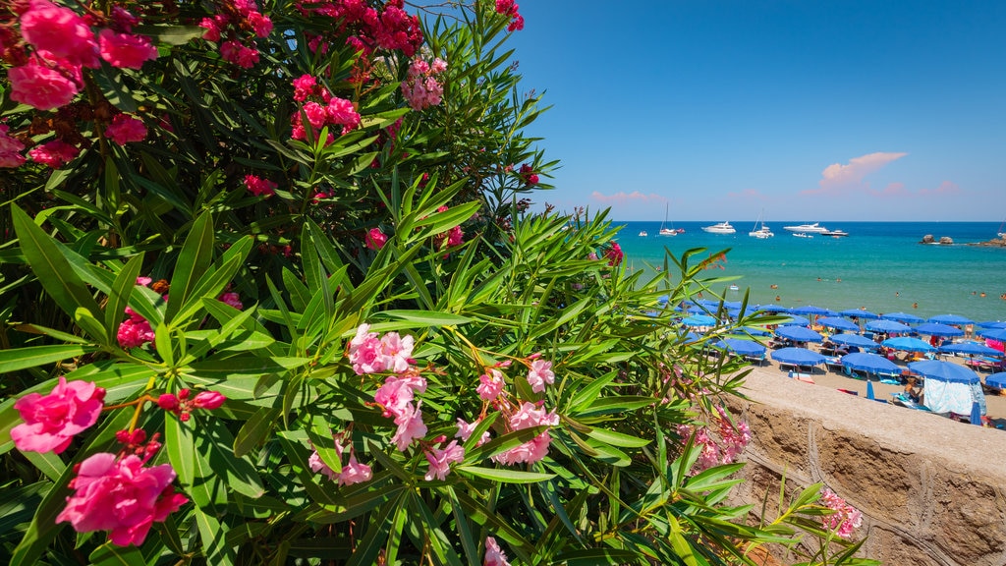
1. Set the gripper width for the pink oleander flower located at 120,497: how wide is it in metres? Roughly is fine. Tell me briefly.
The pink oleander flower located at 120,497: about 0.05 m.
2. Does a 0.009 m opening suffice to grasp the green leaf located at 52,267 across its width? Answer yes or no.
no
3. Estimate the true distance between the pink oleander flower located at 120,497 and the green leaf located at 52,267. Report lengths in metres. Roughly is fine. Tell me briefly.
Straight line: 0.16 m.
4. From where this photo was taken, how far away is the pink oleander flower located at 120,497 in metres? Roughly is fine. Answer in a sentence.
Its depth is about 0.29 m.
